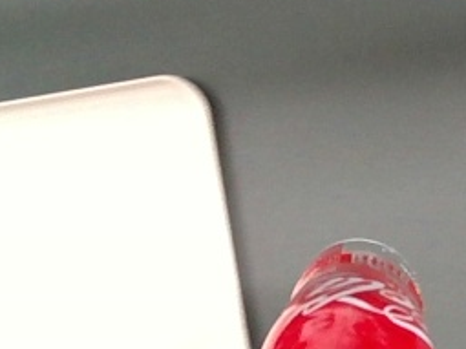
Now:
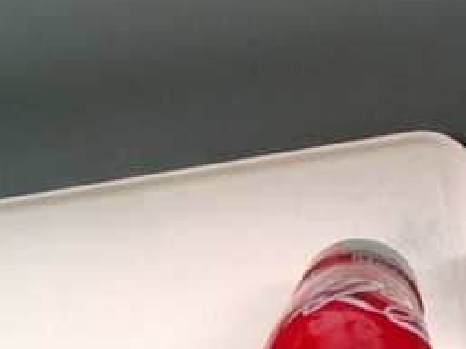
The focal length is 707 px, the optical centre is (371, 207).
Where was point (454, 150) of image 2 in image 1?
[189, 91]
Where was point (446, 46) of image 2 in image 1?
[184, 12]
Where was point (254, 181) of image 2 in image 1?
[47, 113]
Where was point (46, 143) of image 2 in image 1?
out of view
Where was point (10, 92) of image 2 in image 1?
out of view
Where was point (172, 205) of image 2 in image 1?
out of view
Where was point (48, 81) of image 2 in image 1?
out of view
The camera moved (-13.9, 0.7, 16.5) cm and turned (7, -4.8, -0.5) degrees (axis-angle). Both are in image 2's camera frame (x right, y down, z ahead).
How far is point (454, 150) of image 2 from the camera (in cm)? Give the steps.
Match in image 1: (189, 91)
Lens distortion: small
Without the rotation = (189, 91) rotated by (-7, 4.8, 0.5) degrees = (253, 178)
Shift in x = 253 - 454 = -201 px
Pixels from centre = 253 - 371 = -118 px
Depth = (focal length * move right - pixels from centre * move ahead) / shift = (707 * (-13.9) - (-118) * 16.5) / (-201) = (-9827.3 - (-1947)) / (-201) = -7880.3 / (-201) = 39.2 cm
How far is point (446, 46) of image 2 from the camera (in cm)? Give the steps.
Match in image 1: (184, 12)
Lens distortion: small
Without the rotation = (184, 12) rotated by (-7, 4.8, 0.5) degrees = (251, 104)
Shift in x = 251 - 446 = -195 px
Pixels from centre = 251 - 371 = -120 px
Depth = (focal length * move right - pixels from centre * move ahead) / shift = (707 * (-13.9) - (-120) * 16.5) / (-195) = (-9827.3 - (-1980)) / (-195) = -7847.3 / (-195) = 40.2 cm
